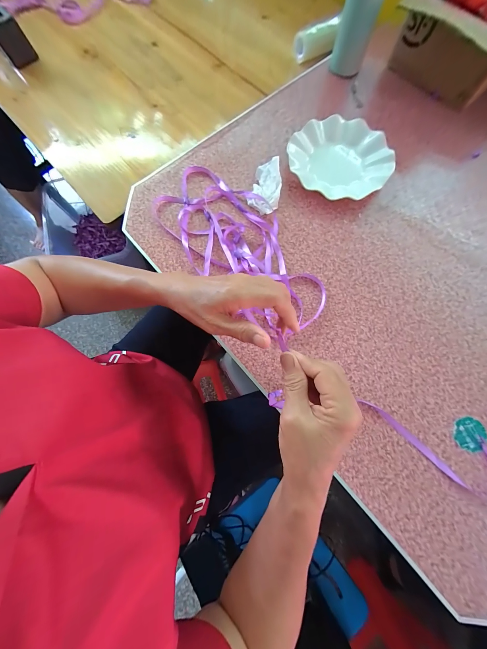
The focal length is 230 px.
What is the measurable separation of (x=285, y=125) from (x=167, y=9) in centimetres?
51.9

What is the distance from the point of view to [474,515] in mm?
298

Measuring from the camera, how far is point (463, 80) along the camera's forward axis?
1.368ft

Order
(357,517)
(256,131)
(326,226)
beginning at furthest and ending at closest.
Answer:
(357,517) > (256,131) > (326,226)

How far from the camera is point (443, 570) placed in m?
0.285

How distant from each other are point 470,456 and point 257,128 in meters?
0.651

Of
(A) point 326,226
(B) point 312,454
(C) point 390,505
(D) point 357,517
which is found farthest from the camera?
(D) point 357,517

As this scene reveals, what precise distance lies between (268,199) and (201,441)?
1.410 feet

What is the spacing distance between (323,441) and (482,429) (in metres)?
0.299

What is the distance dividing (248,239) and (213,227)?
64 millimetres

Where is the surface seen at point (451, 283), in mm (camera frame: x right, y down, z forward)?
(339, -66, 375)

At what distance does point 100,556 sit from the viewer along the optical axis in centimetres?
15.3

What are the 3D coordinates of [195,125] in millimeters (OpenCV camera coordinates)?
(-113, -466, 539)

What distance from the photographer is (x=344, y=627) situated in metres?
0.517

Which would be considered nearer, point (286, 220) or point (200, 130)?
point (286, 220)

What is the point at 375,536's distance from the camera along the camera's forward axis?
86.7 centimetres

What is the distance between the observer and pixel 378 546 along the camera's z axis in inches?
33.34

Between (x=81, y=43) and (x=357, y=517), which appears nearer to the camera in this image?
(x=81, y=43)

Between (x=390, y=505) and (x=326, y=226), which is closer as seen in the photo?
(x=390, y=505)

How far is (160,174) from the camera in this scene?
0.441 meters

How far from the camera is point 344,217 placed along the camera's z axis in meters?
0.410

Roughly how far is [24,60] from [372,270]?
0.917 metres

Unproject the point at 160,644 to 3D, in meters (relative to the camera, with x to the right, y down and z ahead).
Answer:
(-0.055, 0.214, 0.153)
